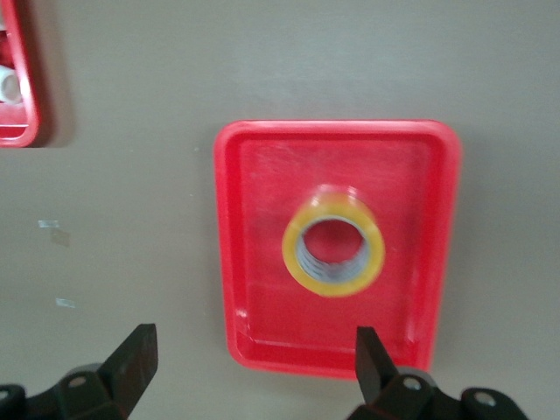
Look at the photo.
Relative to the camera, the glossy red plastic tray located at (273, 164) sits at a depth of 40.7 cm.
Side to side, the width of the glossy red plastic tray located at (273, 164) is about 26.4 cm.
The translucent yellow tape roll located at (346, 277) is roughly 11.0 cm across.
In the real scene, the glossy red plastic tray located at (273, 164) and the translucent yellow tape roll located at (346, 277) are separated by 15.9 cm, point to point.
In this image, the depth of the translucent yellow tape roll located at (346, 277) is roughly 39.1 cm.
